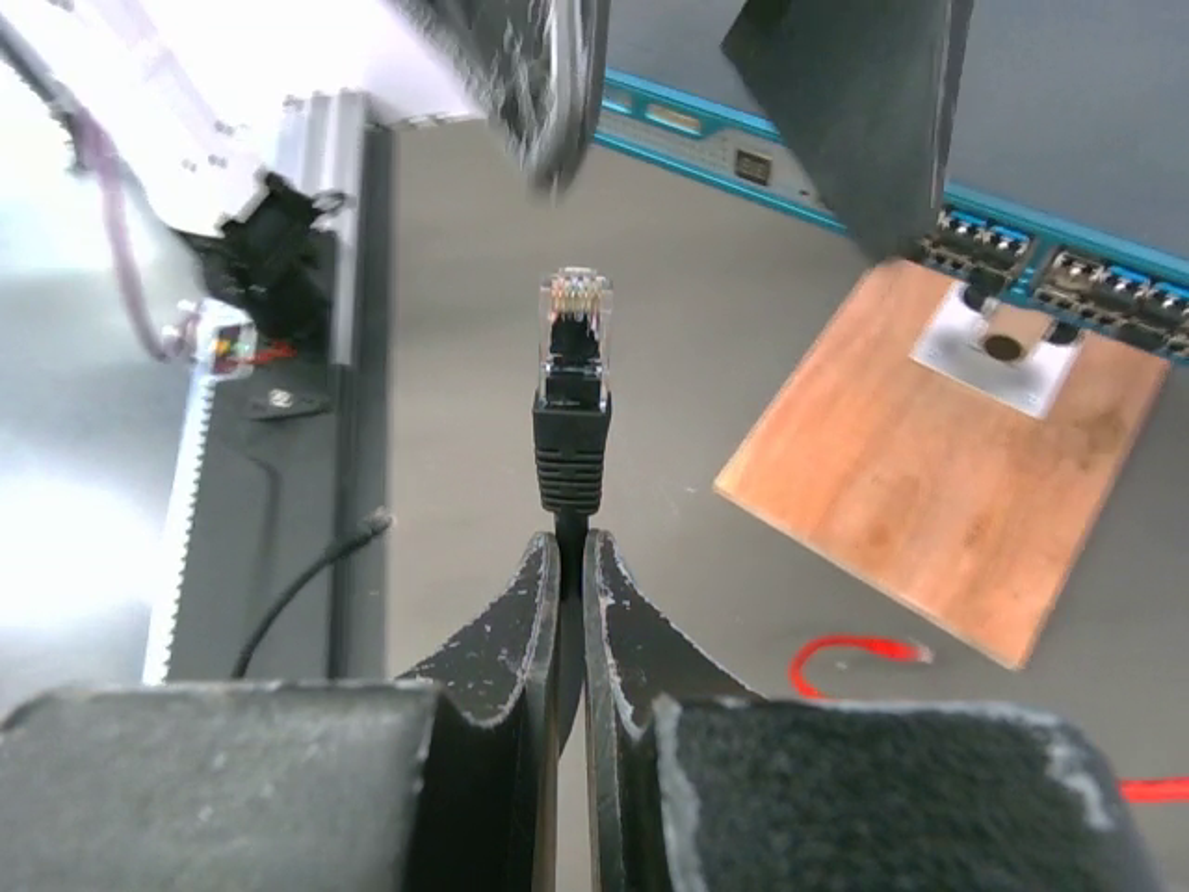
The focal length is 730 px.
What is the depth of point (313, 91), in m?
0.78
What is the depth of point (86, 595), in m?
0.54
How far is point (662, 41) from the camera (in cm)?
30.6
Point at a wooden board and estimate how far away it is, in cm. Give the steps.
Location: (959, 502)
Edge pixels: (797, 369), (1094, 518)
Apparent size = √((1094 - 797)² + (518 - 369)²) = 332 px
Actual size ≈ 22.3 cm
Depth = focal length · actual size / apparent size = 730 · 22.3 / 332 = 49.0 cm
